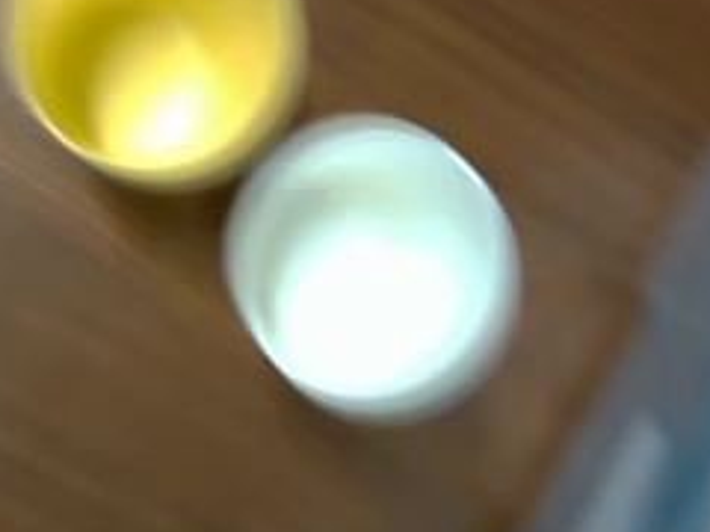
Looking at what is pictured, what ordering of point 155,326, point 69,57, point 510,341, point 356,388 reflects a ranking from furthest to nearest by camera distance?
point 510,341 → point 155,326 → point 69,57 → point 356,388

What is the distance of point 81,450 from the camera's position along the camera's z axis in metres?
0.331

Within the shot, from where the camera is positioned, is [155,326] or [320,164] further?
[155,326]

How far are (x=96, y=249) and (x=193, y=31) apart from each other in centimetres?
8.2

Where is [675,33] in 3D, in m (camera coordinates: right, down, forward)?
(0.113, -0.084, 0.387)

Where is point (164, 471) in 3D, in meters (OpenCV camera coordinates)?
(-0.069, 0.075, 0.339)

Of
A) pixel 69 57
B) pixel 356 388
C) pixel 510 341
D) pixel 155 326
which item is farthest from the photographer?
pixel 510 341

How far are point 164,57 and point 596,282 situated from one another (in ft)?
0.587

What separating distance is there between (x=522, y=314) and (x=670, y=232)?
2.52 inches

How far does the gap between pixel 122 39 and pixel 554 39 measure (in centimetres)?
15.7

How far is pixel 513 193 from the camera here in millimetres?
372

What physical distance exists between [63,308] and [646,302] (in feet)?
0.710

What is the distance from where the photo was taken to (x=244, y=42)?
31.4cm

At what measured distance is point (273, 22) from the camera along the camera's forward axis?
299 millimetres

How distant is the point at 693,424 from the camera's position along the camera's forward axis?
391 mm

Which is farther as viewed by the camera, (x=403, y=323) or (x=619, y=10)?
(x=619, y=10)

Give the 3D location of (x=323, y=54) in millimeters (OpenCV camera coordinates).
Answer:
(-13, -75, 353)

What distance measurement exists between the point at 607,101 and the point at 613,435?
12.4cm

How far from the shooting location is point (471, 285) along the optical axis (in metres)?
0.277

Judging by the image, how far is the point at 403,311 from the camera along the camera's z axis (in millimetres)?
280

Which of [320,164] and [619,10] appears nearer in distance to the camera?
[320,164]

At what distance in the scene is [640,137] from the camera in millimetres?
384

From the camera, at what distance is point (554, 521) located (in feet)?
1.241
